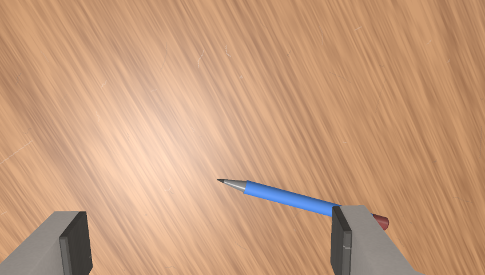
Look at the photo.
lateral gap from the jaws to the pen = right by 37 millimeters
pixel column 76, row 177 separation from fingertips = 147 millimeters
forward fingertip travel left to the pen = 108 millimeters
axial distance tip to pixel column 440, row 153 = 113 millimeters
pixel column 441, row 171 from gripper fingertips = 166 millimeters
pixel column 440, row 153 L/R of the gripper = right
